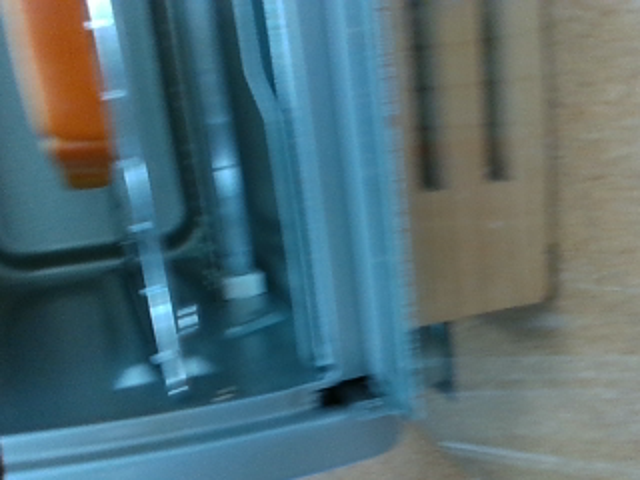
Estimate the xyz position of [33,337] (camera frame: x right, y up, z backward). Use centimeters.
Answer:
(-12.5, -4.1, -26.0)

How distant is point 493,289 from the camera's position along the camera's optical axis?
20.4 cm

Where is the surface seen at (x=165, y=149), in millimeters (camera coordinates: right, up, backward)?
(-101, 55, -375)

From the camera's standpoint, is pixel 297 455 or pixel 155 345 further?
pixel 155 345

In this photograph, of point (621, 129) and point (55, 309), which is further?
point (55, 309)

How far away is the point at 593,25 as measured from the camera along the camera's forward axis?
17.6 cm

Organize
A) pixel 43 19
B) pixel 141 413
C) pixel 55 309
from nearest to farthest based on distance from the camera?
pixel 43 19, pixel 141 413, pixel 55 309

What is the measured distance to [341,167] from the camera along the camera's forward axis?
0.588ft

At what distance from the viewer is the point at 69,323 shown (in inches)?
10.84

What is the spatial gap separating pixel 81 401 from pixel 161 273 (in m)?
0.054

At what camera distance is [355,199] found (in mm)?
179

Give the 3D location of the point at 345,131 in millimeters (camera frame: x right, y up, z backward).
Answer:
(4, 31, -175)

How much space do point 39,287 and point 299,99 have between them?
0.245 metres

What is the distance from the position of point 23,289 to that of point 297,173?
0.238 meters

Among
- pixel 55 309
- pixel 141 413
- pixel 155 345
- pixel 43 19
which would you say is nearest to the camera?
pixel 43 19

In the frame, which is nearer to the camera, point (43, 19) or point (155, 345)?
point (43, 19)

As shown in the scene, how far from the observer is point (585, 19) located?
17.8cm

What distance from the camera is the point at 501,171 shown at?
0.646 ft

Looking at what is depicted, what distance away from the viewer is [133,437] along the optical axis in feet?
0.577

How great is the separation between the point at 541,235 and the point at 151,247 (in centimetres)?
12.6

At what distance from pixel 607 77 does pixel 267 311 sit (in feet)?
0.517

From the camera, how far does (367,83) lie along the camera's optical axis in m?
0.165

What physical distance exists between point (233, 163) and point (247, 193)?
15 millimetres
